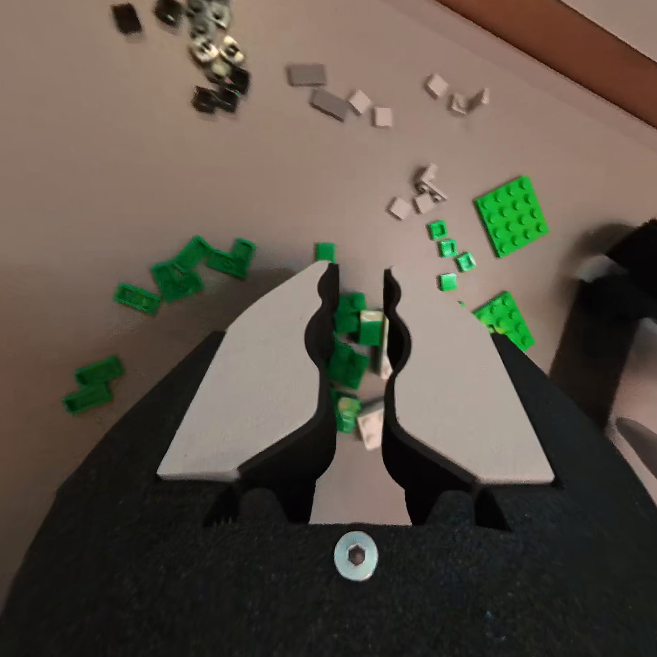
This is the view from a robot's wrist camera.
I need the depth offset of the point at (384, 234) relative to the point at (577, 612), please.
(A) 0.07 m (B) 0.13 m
(B) 0.13 m
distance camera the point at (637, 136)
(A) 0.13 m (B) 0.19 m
(B) 0.19 m
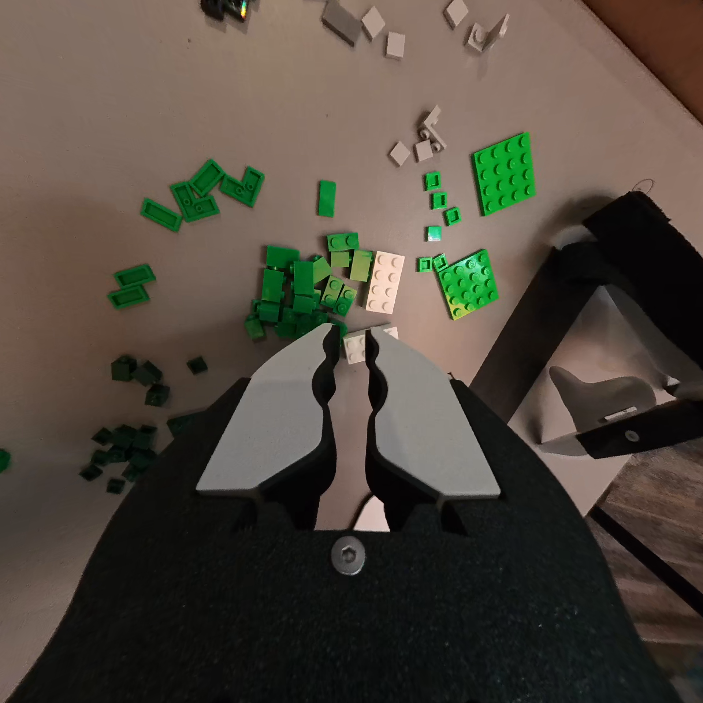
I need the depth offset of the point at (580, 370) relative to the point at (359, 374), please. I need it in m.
0.03 m
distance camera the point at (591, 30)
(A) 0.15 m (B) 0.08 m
(A) 0.15 m
